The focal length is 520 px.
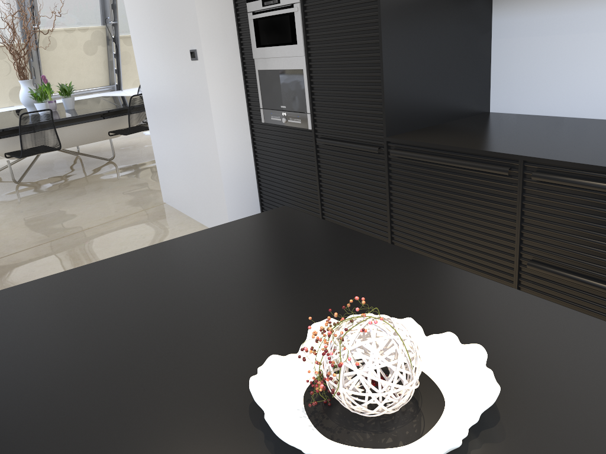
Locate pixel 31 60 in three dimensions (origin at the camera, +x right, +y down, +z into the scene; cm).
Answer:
(-466, -287, 901)

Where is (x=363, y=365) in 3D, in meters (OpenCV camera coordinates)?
(0.09, 0.22, 0.82)

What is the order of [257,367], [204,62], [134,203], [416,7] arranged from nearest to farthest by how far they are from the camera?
[257,367] → [416,7] → [204,62] → [134,203]

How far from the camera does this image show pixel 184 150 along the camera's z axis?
13.9ft

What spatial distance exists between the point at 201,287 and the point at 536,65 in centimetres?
233

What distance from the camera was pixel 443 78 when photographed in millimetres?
2761

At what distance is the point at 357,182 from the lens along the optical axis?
292 cm

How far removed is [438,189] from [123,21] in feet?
30.8

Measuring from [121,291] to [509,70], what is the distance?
248 centimetres

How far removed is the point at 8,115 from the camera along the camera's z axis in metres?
7.07

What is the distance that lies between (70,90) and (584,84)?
6443 mm

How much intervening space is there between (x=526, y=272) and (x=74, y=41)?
31.2ft

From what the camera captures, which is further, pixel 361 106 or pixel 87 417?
pixel 361 106

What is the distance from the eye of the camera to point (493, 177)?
2.18 meters

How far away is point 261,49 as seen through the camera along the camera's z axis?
335 cm

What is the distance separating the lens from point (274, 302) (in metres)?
1.09

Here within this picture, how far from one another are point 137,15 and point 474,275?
4071 millimetres

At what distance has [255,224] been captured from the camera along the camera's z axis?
156 centimetres

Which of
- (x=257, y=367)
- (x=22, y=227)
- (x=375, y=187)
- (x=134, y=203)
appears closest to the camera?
(x=257, y=367)

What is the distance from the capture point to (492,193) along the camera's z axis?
2.20m

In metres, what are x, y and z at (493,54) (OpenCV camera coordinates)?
(1.06, -0.96, 2.92)

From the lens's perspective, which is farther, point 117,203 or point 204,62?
point 117,203

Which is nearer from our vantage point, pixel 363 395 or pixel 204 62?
pixel 363 395
